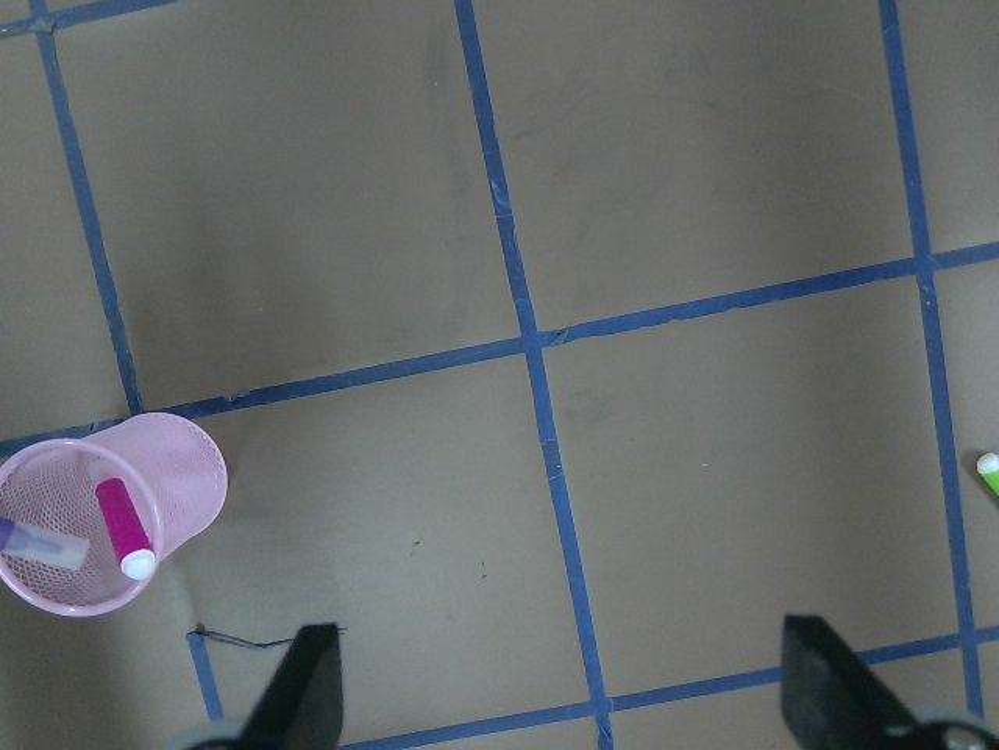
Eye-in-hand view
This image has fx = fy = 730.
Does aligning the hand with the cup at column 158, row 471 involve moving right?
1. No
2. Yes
1
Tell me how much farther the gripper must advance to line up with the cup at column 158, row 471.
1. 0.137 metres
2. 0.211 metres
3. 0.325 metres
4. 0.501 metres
2
